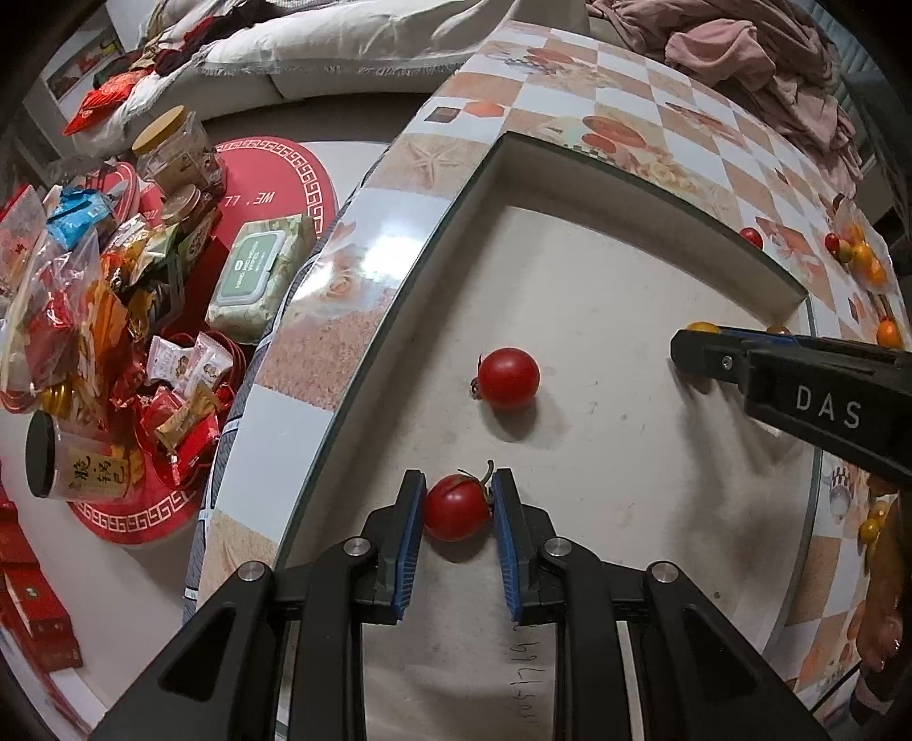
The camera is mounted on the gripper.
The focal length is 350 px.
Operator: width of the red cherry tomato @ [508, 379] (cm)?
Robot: about 2.2 cm
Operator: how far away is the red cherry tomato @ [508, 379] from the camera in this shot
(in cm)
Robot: about 11.9 cm
